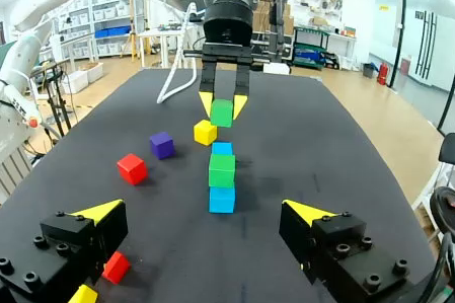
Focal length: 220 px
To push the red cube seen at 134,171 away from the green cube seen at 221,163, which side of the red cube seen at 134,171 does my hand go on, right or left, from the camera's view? right
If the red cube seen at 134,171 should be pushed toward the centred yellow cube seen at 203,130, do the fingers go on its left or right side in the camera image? left
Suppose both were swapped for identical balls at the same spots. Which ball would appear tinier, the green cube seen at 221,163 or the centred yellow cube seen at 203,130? the centred yellow cube
